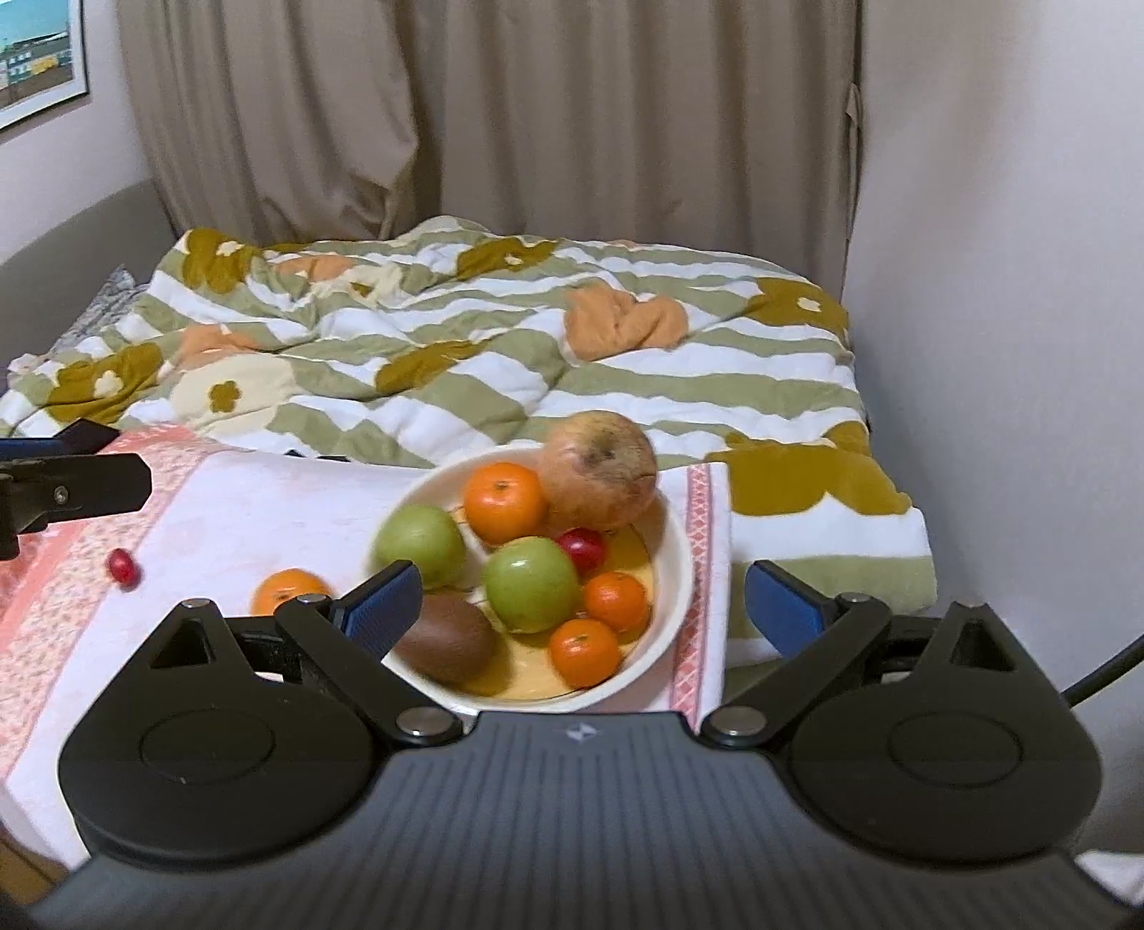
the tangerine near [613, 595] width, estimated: 3.9 cm.
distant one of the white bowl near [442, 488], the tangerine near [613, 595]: The white bowl.
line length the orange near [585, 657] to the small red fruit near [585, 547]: 7.5 cm.
